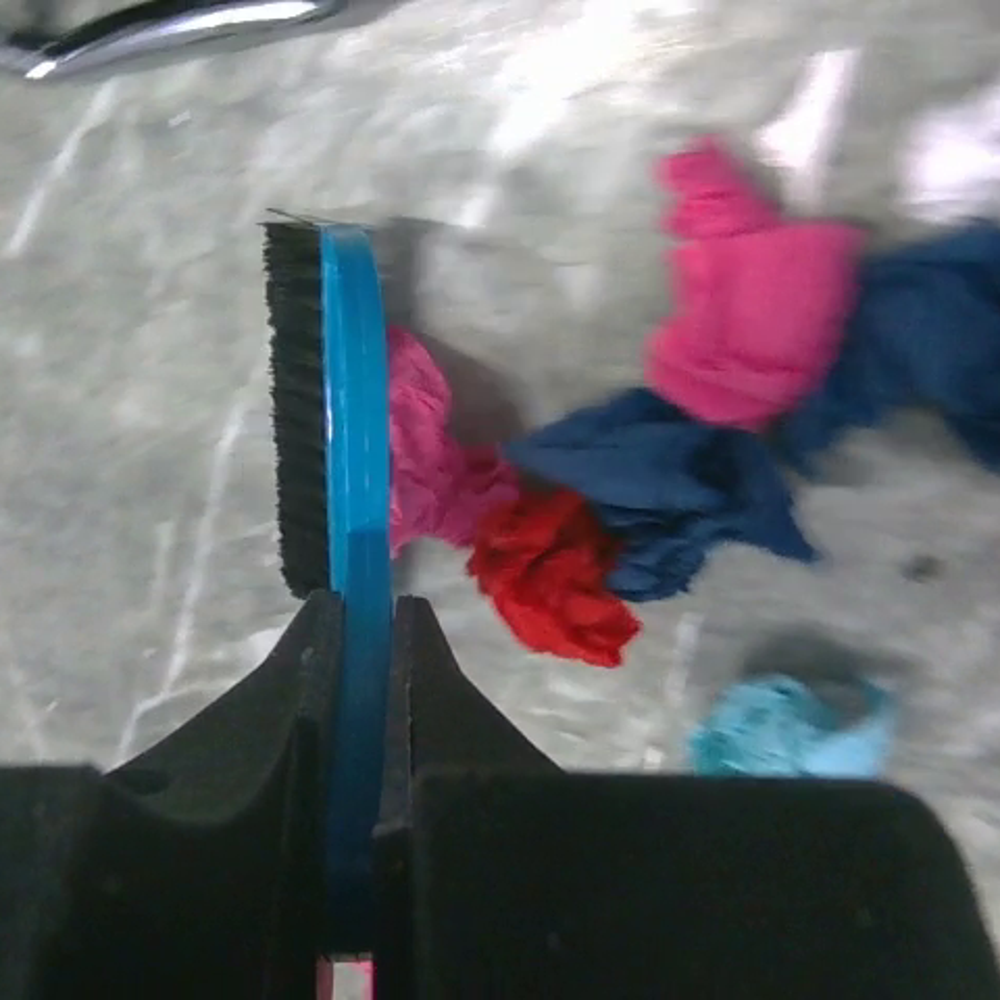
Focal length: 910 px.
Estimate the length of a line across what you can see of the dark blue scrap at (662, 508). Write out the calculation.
Real size ≈ 4.0 cm
Edge pixels: (616, 397), (691, 578)
Size in pixels = √((691 − 616)² + (578 − 397)²) = 196 px
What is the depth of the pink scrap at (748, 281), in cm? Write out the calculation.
Real size ≈ 4.1 cm
Edge pixels: (726, 423), (762, 199)
Size in pixels = √((762 − 726)² + (423 − 199)²) = 227 px
Depth = focal length × real size ÷ size in pixels = 910 × 4.1 ÷ 227 = 16.4 cm
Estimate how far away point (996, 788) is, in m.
0.190
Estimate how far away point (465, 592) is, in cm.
22.7
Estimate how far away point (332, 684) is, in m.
0.099
